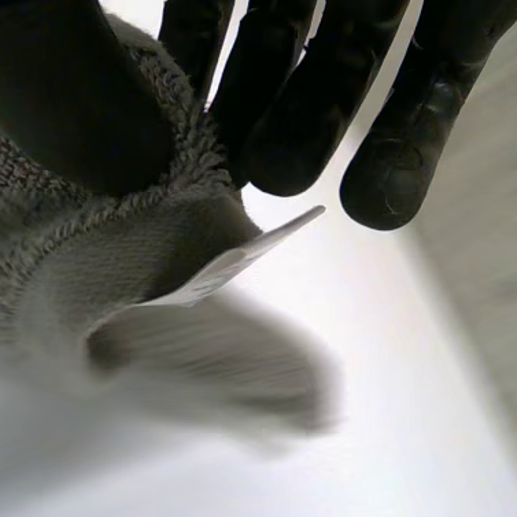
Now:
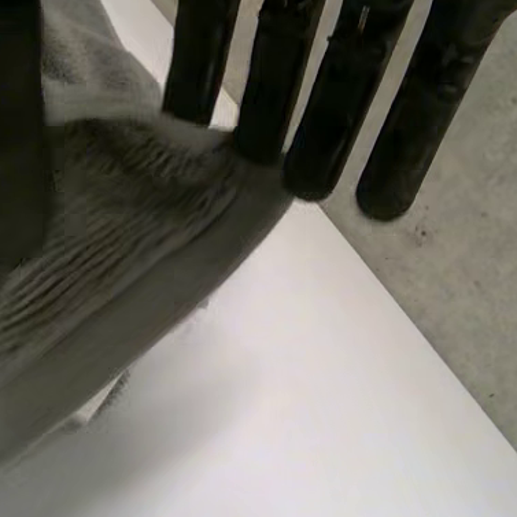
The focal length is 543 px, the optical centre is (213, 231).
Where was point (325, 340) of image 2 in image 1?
[366, 390]
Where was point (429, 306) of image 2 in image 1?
[509, 370]
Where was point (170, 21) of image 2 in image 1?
hidden
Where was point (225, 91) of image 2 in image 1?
hidden
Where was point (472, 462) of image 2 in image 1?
out of view
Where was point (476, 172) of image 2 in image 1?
out of view
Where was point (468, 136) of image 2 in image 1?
out of view
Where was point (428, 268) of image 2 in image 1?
out of view
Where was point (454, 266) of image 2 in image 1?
out of view
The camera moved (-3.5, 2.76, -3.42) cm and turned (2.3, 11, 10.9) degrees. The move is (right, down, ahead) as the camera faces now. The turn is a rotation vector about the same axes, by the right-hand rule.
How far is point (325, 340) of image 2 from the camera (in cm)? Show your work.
Same point in image 1: (366, 390)
Lens distortion: small
Corrected for the turn = (366, 390) rotated by (-2.3, -11, -10.9) degrees = (288, 386)
Disparity in y = 386 - 340 = 46 px
Pixels from centre = 386 - 231 = 155 px
Depth = (focal length * move down - pixels from centre * move ahead) / disparity = (543 * 2.76 - 155 * (-3.42)) / 46 = (1498.68 - (-530.1)) / 46 = 2028.78 / 46 = 44.1 cm
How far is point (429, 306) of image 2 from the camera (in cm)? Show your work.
Same point in image 1: (509, 370)
Lens distortion: small
Corrected for the turn = (509, 370) rotated by (-2.3, -11, -10.9) degrees = (408, 336)
Disparity in y = 336 - 306 = 30 px
Pixels from centre = 336 - 231 = 105 px
Depth = (focal length * move down - pixels from centre * move ahead) / disparity = (543 * 2.76 - 105 * (-3.42)) / 30 = (1498.68 - (-359.1)) / 30 = 1857.78 / 30 = 61.9 cm
